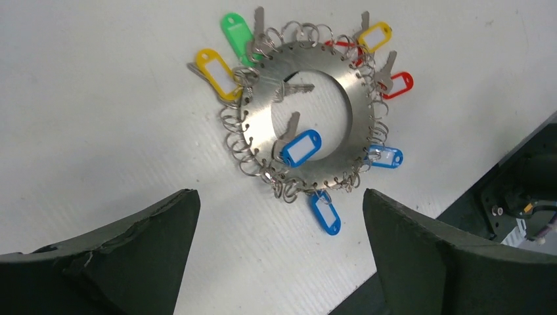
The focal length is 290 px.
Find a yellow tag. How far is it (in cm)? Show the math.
Pixel: (209, 62)
Opposite edges: (200, 50), (237, 98)
Apparent span = √((237 - 200)² + (98 - 50)²) = 61 px
Actual span ≈ 5.0 cm
Distance = focal length × actual span / apparent span = 290 × 5.0 / 61 = 23.8 cm
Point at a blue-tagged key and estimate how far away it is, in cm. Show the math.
Pixel: (304, 146)
Opposite edges: (294, 139), (309, 157)
Apparent span = √((309 - 294)² + (157 - 139)²) = 23 px
Actual span ≈ 2.3 cm
Distance = focal length × actual span / apparent span = 290 × 2.3 / 23 = 29.0 cm
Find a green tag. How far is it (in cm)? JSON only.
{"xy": [234, 27], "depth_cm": 24.9}
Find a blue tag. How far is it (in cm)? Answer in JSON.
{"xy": [391, 159], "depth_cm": 30.5}
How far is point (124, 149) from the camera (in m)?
0.221
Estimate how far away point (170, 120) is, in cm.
23.3
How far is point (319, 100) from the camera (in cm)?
28.2
